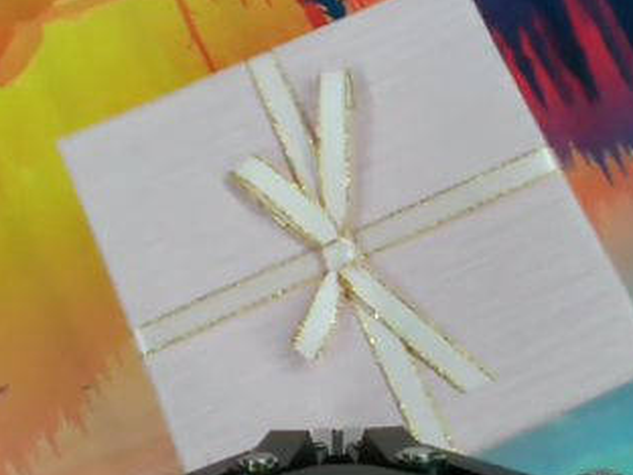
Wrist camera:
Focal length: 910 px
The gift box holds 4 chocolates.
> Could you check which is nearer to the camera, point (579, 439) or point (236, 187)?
point (236, 187)
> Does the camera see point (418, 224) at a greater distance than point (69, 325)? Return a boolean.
false
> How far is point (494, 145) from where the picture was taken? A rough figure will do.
30 centimetres
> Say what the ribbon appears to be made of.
The ribbon seems to be made of fabric with glittery metallic thread along its edges.
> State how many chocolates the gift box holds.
The gift box holds 4 chocolates.
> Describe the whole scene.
A pale pinkish box tied with a white, gold-edged ribbon and bow lies tilted on a brightly coloured surface patterned in yellow, orange, red, dark purple and blue. Part of a black gripper shows at the bottom edge of the view.
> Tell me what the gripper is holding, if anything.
Nothing that can be seen.
